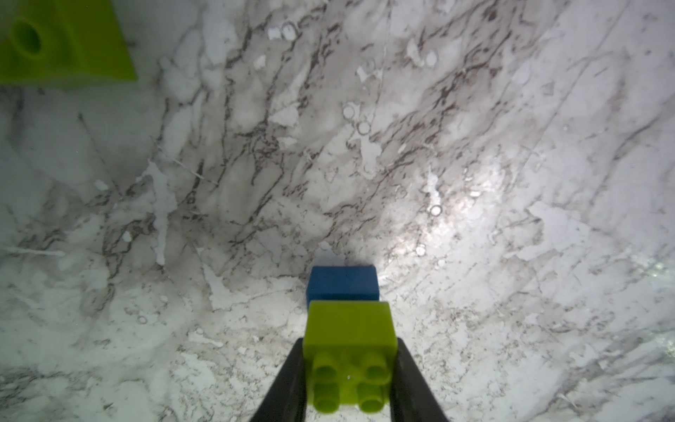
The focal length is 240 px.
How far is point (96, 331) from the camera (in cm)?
12.6
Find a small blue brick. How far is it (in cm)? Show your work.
Location: (336, 283)
Edges: (307, 286), (377, 281)
Size in pixels = √((377 − 307)² + (286 − 281)²) = 70 px
Physical size ≈ 3.0 cm
Distance = focal length × physical size ÷ size in pixels = 240 × 3.0 ÷ 70 = 10.3 cm
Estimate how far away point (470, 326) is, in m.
0.128
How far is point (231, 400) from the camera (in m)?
0.148
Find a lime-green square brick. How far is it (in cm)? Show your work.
Location: (350, 343)
Edges: (303, 356), (395, 357)
Size in pixels = √((395 − 303)² + (357 − 356)²) = 92 px
Physical size ≈ 2.9 cm
Distance = focal length × physical size ÷ size in pixels = 240 × 2.9 ÷ 92 = 7.6 cm
